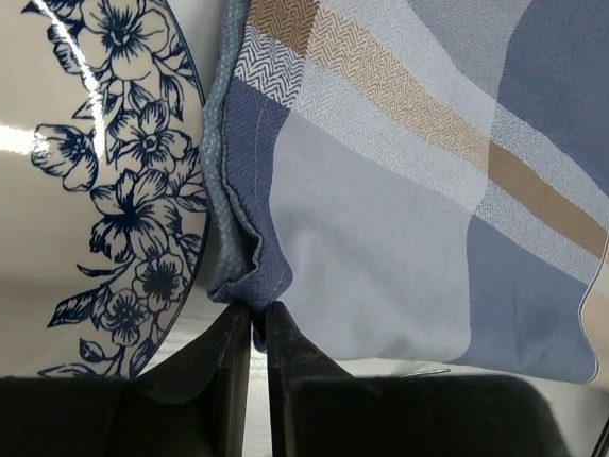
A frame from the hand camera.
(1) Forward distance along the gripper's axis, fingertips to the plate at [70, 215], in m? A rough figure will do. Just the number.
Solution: 0.03
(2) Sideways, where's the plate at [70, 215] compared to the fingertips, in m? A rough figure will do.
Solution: left 0.07
